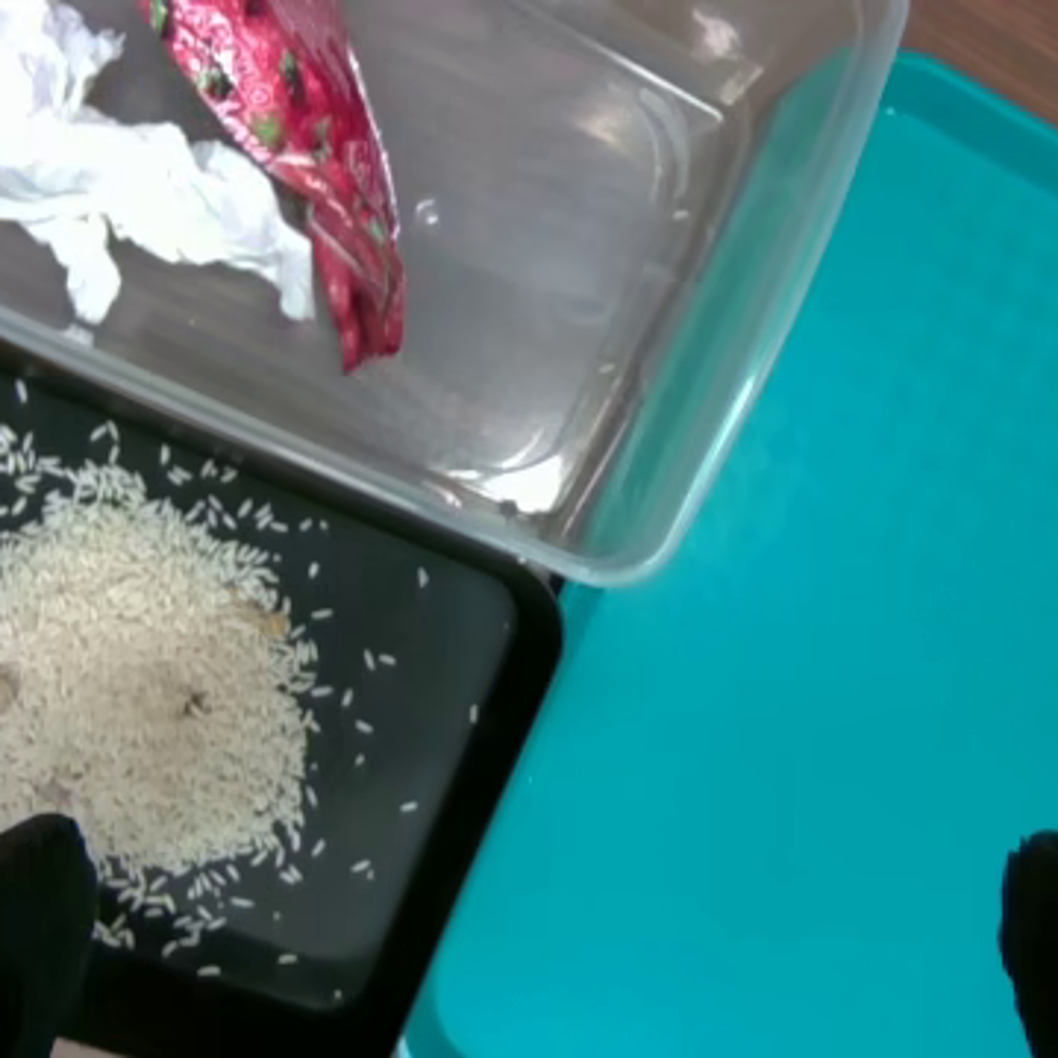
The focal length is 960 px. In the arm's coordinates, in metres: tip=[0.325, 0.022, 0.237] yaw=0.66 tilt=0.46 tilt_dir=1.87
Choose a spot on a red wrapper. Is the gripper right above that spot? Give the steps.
Red wrapper: at (260, 48)
Where the gripper would land: (433, 606)
Offset right in the picture ≈ -0.055 m
Offset up in the picture ≈ 0.171 m
Picture right, in the arm's axes = (cos(yaw), sin(yaw)) = (cos(0.66), sin(0.66)) = (0.790, 0.613)
Picture up, in the arm's axes = (-sin(yaw), cos(yaw)) = (-0.613, 0.790)
Move = offset right × picture right + offset up × picture up = -0.055 × (0.790, 0.613) + 0.171 × (-0.613, 0.790) = (-0.148, 0.101) m
Target = tip + move = (0.325, 0.022) + (-0.148, 0.101) = (0.177, 0.123) m
Distance to move = √((-0.148)² + 0.101²) = 0.179 m
Lined up (within 0.02 m)? 0.179 ≥ 0.02, so no
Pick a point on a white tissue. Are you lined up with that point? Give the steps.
White tissue: at (89, 177)
Where the gripper would land: (433, 606)
Offset right in the picture ≈ -0.103 m
Offset up in the picture ≈ 0.130 m
Picture right, in the arm's axes = (cos(yaw), sin(yaw)) = (cos(0.66), sin(0.66)) = (0.790, 0.613)
Picture up, in the arm's axes = (-sin(yaw), cos(yaw)) = (-0.613, 0.790)
Move = offset right × picture right + offset up × picture up = -0.103 × (0.790, 0.613) + 0.130 × (-0.613, 0.790) = (-0.161, 0.040) m
Target = tip + move = (0.325, 0.022) + (-0.161, 0.040) = (0.164, 0.062) m
Distance to move = √((-0.161)² + 0.040²) = 0.166 m
Lined up (within 0.02 m)? 0.166 ≥ 0.02, so no
